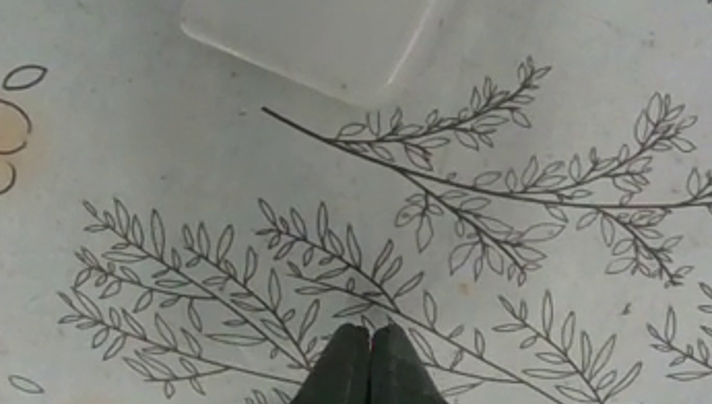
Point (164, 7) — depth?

13.1cm

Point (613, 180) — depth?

14.6cm

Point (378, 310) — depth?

15.4cm

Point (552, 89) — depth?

13.9cm

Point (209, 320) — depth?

15.3cm

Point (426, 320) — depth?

15.5cm

